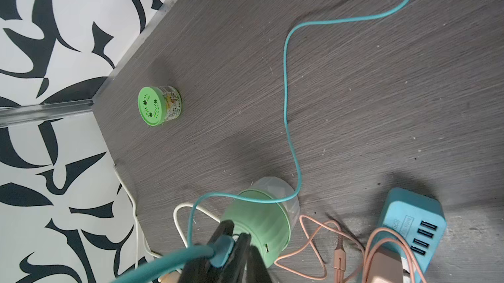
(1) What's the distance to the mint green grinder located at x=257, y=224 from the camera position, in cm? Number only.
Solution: 25.5
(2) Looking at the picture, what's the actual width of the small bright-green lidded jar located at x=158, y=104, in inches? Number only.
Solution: 3.3
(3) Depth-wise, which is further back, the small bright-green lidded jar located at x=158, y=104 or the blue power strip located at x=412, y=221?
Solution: small bright-green lidded jar
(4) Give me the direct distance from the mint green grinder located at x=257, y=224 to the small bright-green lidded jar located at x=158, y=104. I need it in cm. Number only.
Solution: 25.8
